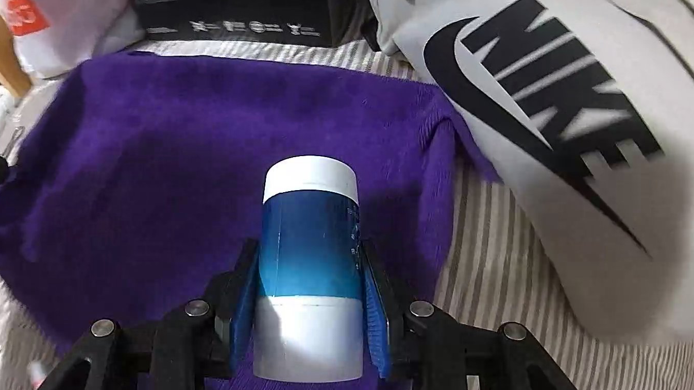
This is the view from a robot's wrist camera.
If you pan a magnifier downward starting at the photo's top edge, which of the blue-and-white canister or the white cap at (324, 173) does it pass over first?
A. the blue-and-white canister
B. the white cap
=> B. the white cap
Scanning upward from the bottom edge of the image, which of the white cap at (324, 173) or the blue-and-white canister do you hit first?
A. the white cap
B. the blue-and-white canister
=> B. the blue-and-white canister
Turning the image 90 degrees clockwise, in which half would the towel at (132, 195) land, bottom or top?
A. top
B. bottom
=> A. top
